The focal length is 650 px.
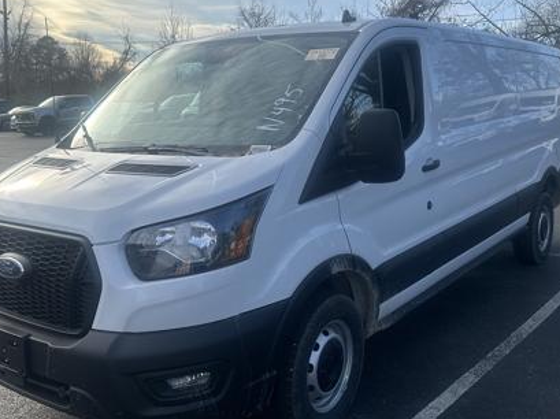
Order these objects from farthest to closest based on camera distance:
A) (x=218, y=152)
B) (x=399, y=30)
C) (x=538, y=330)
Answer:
(x=538, y=330) > (x=399, y=30) > (x=218, y=152)

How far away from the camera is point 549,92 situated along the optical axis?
658 cm

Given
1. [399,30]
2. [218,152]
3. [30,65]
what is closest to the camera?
[218,152]

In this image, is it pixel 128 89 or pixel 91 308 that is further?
pixel 128 89

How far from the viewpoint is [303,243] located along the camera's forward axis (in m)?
3.05

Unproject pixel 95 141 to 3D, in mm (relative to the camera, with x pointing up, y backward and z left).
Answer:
(404, -3904, 1098)

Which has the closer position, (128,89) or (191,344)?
(191,344)

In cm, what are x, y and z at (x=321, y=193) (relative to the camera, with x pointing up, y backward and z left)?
(8, -317, -20)

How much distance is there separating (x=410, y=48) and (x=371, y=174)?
122 centimetres

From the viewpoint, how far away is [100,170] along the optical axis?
3.23 m

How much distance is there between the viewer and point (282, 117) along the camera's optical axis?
3.36 meters

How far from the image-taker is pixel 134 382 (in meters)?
2.67

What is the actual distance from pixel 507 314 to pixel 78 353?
362 centimetres

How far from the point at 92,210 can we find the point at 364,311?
1654 mm

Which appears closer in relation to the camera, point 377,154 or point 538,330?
point 377,154

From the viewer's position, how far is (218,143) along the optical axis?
11.1 ft

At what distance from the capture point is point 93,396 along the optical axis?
273 centimetres

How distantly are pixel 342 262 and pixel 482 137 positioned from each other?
2.14m

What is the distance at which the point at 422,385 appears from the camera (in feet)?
13.1

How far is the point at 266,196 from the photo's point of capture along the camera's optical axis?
9.45 feet

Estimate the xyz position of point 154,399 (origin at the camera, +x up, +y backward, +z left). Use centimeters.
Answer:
(-79, -275, 53)

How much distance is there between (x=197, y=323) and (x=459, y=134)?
2.58 metres

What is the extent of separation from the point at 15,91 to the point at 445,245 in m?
55.7
